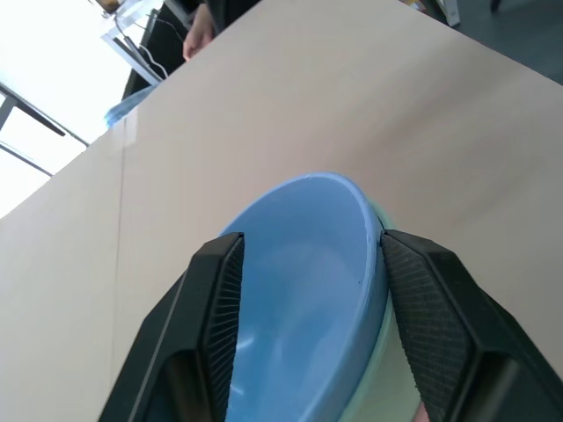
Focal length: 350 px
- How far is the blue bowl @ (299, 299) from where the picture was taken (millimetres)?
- About 170 millimetres.
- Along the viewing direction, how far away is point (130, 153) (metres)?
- Roughly 0.550 metres from the viewpoint.
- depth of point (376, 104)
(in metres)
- 0.294 metres or so.
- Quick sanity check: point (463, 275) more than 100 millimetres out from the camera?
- no
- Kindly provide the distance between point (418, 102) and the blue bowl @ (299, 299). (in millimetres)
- Around 190 millimetres.
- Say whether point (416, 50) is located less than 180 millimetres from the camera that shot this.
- no
